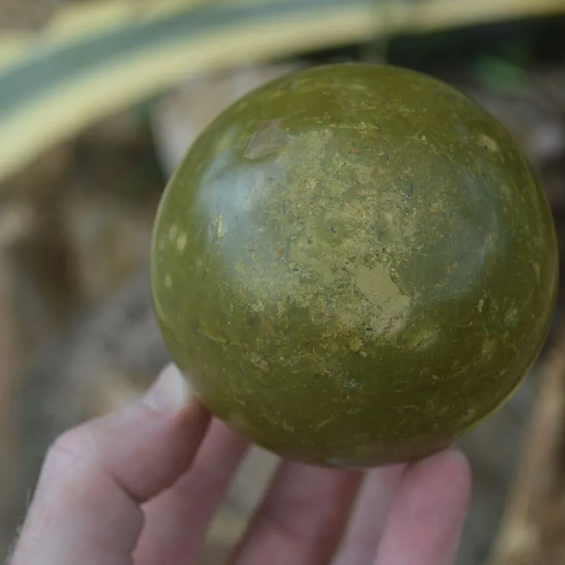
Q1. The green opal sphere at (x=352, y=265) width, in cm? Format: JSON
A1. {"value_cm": 8.9}

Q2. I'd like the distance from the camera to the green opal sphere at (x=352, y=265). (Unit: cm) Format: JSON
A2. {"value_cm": 26.8}

